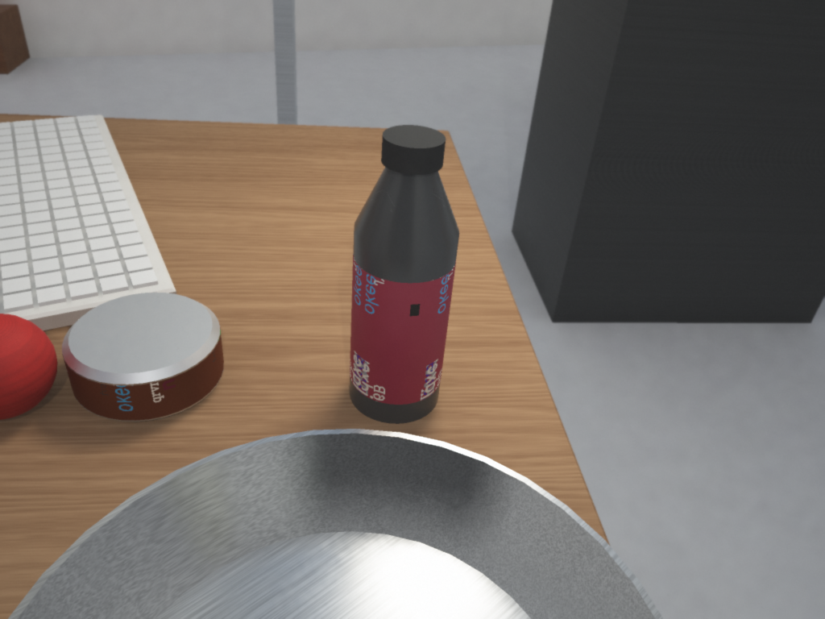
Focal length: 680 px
spatial distance the keyboard at x=69, y=223 to the can at x=143, y=356	207 mm
greater camera distance (the keyboard at x=69, y=223, the bottle at x=402, y=280)	the keyboard
the can at x=143, y=356 camera distance	369 mm
point x=516, y=459 camera range	375 mm
point x=516, y=459 ↔ point x=238, y=209 distance	346 mm
point x=77, y=202 z distance from camera	551 mm
Euclidean the bottle at x=402, y=280–point x=77, y=202	350 mm
